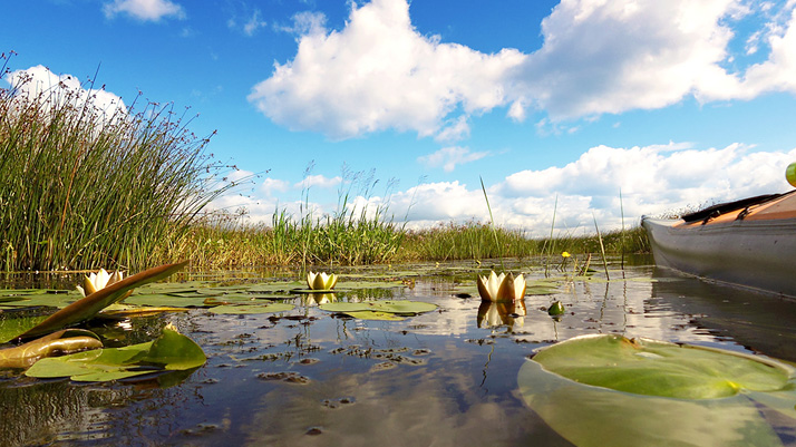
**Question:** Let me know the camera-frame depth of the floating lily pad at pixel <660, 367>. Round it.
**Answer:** Roughly 34cm from the viewpoint.

